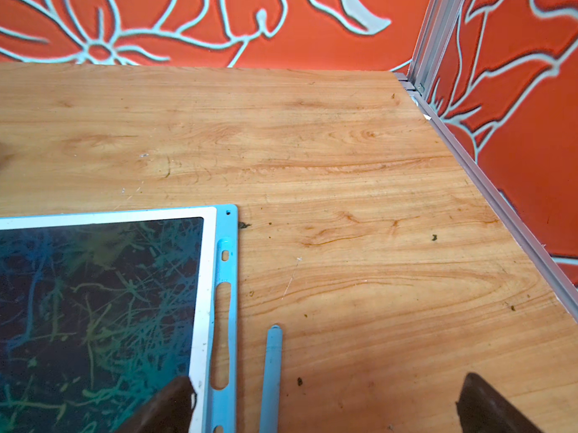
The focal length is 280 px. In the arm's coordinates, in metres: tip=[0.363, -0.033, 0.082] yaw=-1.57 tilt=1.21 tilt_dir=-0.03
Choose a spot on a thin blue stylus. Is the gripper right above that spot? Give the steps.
Thin blue stylus: at (269, 412)
Where the gripper would land: (317, 430)
Gap right in the picture ≈ -0.025 m
Gap up in the picture ≈ 0.006 m
Picture right, in the arm's axes = (cos(yaw), sin(yaw)) = (cos(-1.57), sin(-1.57)) = (0.001, -1.000)
Picture up, in the arm's axes = (-sin(yaw), cos(yaw)) = (1.000, 0.001)
Move = gap right × picture right + gap up × picture up = -0.025 × (0.001, -1.000) + 0.006 × (1.000, 0.001) = (0.006, 0.025) m
Goal = tip + move = (0.363, -0.033) + (0.006, 0.025) = (0.369, -0.008) m
Distance to move = √(0.006² + 0.025²) = 0.026 m
Lined up (within 0.02 m)? 0.026 ≥ 0.02, so no
